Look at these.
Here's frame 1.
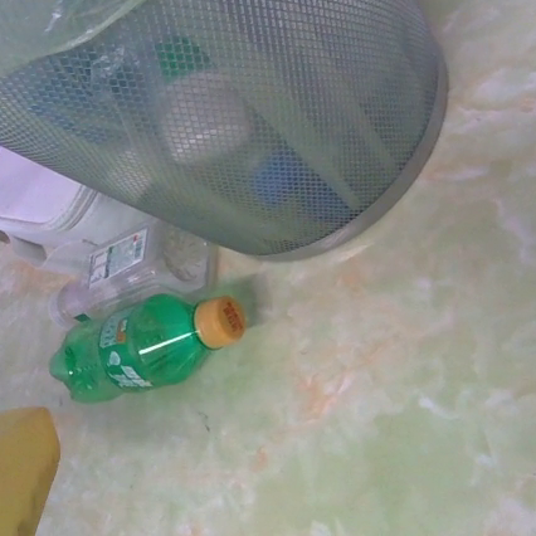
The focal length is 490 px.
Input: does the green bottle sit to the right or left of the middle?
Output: Left
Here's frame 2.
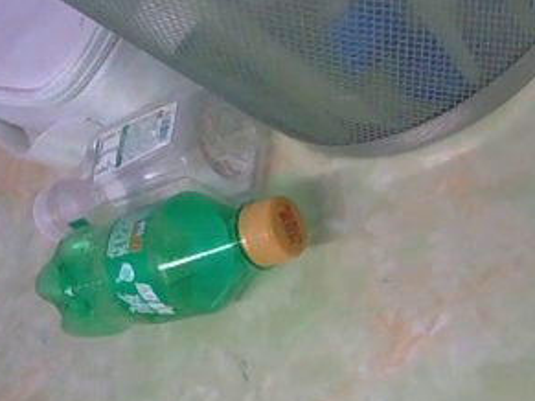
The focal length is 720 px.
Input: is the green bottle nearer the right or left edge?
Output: Left
